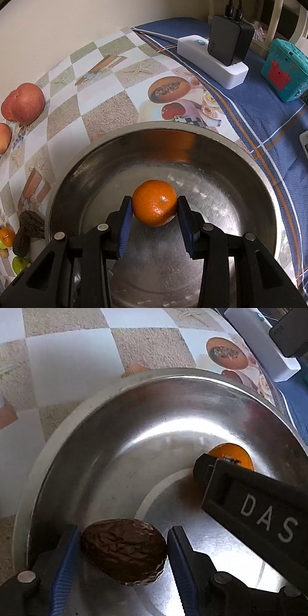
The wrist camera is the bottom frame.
I need to know which is nearer the camera, the mandarin located at 231,454 or the point at 284,343. Answer: For the mandarin located at 231,454 versus the point at 284,343, closer to the camera is the mandarin located at 231,454.
The point at 139,343 is how far from the wrinkled dark brown fruit located at 123,555? Give it in metres. Answer: The 3D distance between the wrinkled dark brown fruit located at 123,555 and the point at 139,343 comes to 0.154 m.
Which has the lower depth value, the wrinkled dark brown fruit located at 123,555 or the wide steel bowl located at 156,395? Answer: For the wrinkled dark brown fruit located at 123,555 versus the wide steel bowl located at 156,395, closer to the camera is the wrinkled dark brown fruit.
Estimate depth: the point at 267,442. Give it in metres. Answer: The estimated depth of the point at 267,442 from the camera is 0.184 m.
Camera-wise, the point at 19,400 or the point at 139,343, which is closer? Answer: Between the point at 19,400 and the point at 139,343, the lens is nearest to the point at 19,400.
